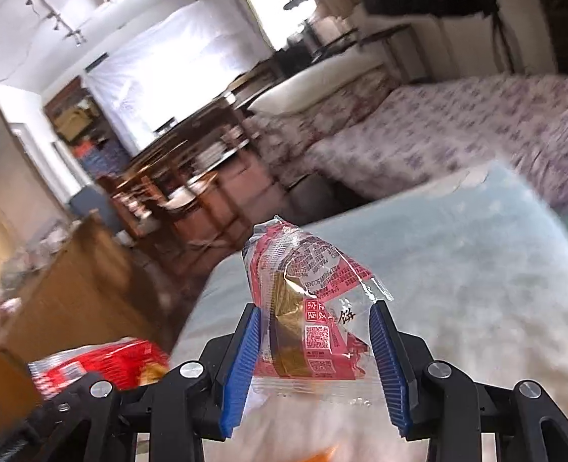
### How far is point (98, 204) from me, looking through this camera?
It's 252.7 centimeters away.

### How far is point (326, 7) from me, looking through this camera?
It's 142.0 centimeters away.

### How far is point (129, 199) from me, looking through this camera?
It's 153.3 centimeters away.

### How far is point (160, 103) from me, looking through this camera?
It's 301.9 centimeters away.

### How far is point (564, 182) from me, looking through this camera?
It's 38.2 centimeters away.

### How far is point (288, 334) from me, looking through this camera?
It's 11.2 centimeters away.

